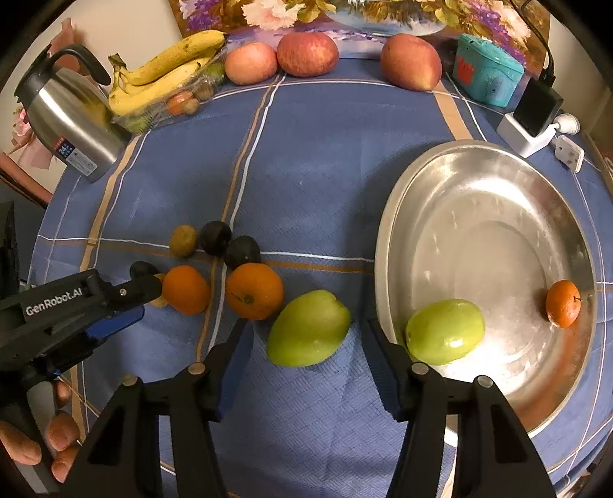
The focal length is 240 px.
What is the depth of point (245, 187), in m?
0.187
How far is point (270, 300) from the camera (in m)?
0.135
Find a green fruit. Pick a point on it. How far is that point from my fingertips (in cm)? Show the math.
Where the fingertips would meet: pixel (307, 327), depth ~ 12.9 cm
Green fruit: pixel (309, 330), depth ~ 11.9 cm
Ahead = object depth - fingertip depth = 11.9 - 12.9 = -1.0 cm
Right of the fingertips ~ 0.1 cm
Down from the fingertips ~ -0.2 cm
Straight-line distance = sqrt(ahead**2 + right**2 + down**2) = sqrt((-1.0)**2 + 0.1**2 + (-0.2)**2) = 1.0 cm
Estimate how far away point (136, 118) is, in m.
0.227
